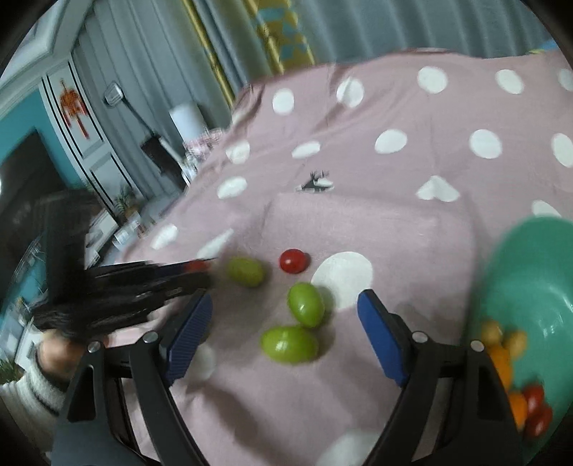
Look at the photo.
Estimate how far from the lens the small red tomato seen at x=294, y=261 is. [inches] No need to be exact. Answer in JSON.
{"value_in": 9}
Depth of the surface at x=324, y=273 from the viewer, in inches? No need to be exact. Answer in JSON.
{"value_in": 9}
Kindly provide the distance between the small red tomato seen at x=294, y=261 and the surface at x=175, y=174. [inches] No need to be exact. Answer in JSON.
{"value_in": 54}
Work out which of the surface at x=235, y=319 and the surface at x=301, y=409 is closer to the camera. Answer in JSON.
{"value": "surface at x=301, y=409"}
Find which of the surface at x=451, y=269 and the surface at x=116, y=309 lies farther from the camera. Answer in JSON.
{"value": "surface at x=451, y=269"}
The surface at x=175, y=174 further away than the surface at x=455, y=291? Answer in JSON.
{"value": true}
